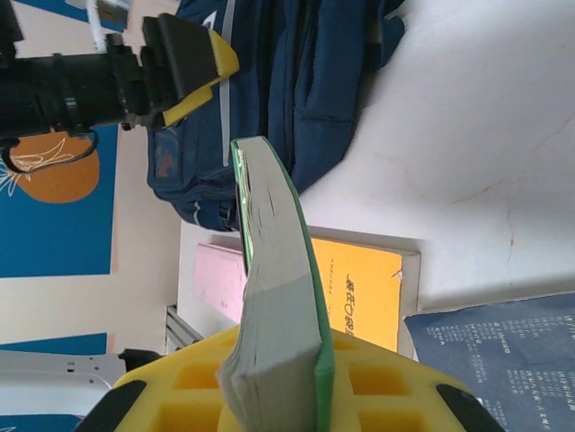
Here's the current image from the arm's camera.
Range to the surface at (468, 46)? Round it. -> Close to 22 centimetres.
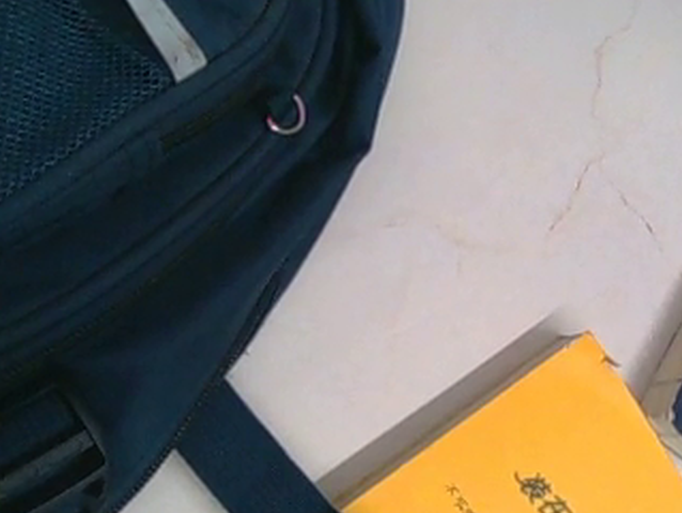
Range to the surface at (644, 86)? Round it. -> Close to 34 centimetres.
